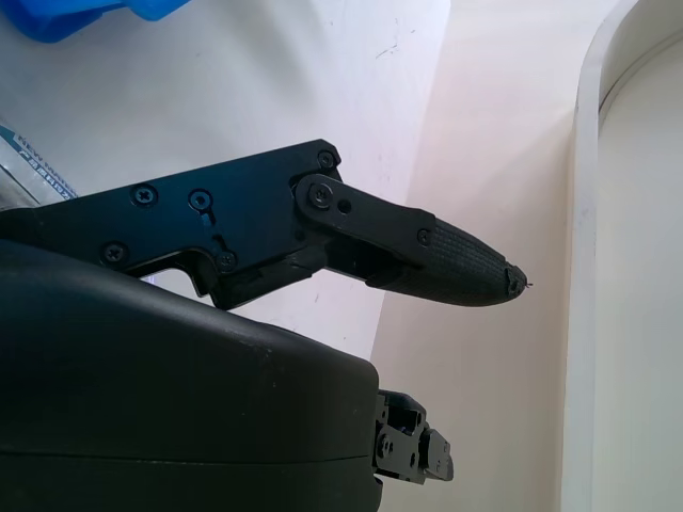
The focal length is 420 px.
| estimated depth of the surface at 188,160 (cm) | 27.2 |
